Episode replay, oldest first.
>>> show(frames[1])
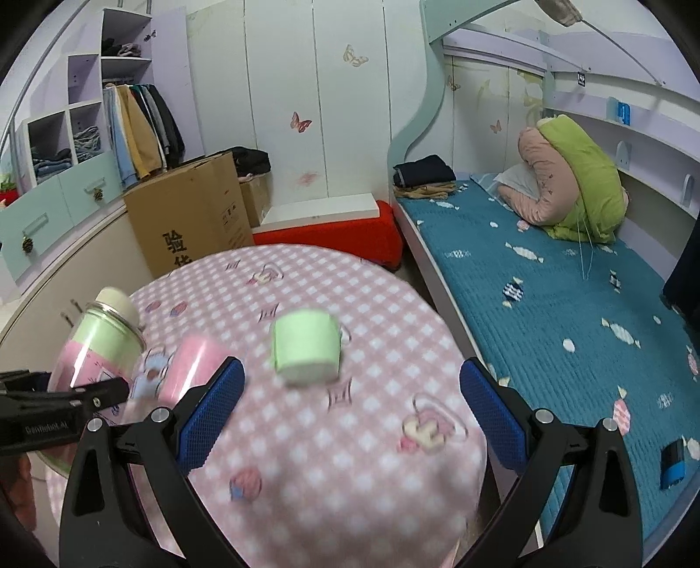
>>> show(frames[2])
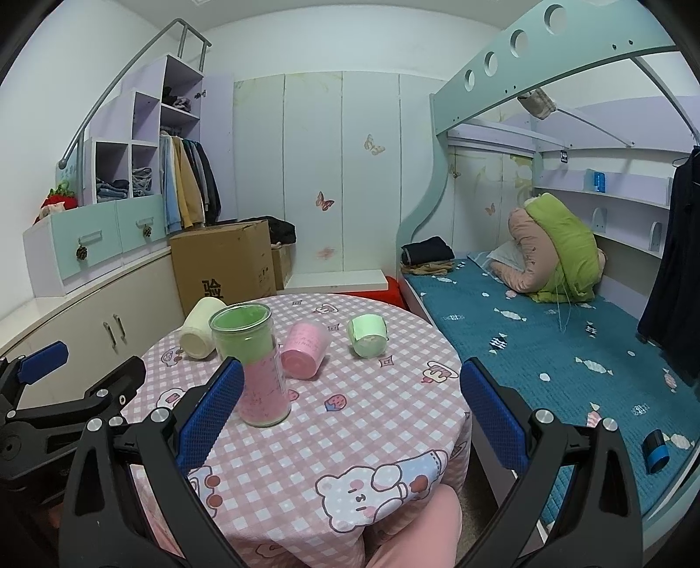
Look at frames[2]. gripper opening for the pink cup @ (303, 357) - 2.3 in
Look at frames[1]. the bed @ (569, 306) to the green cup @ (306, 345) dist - 32.0 in
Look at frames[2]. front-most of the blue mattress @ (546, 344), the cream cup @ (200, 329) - the cream cup
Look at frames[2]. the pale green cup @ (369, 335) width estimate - 2.2 in
